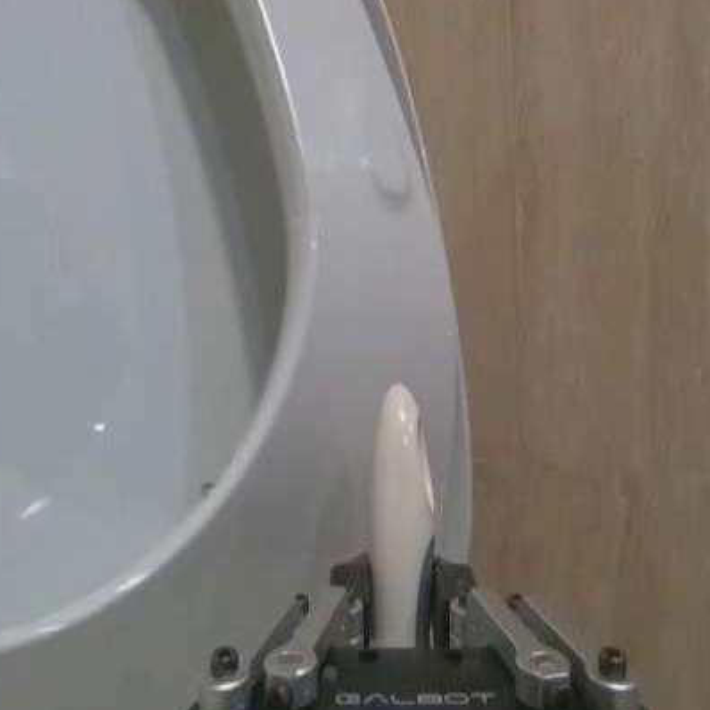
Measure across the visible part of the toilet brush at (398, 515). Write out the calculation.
Real span: about 2.0 cm
Opposite edges: (371, 515), (435, 517)
Apparent span = sqrt((435 - 371)^2 + (517 - 515)^2) = 64 px
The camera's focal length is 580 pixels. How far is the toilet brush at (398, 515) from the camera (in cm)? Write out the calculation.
Depth = focal length * real span / apparent span = 580 * 2.0 / 64 = 18.1 cm
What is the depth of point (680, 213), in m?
0.45
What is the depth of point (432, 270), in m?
0.26
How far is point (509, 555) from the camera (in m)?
0.54
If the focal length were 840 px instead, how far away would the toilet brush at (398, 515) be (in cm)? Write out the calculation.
Depth = focal length * real span / apparent span = 840 * 2.0 / 64 = 26.2 cm
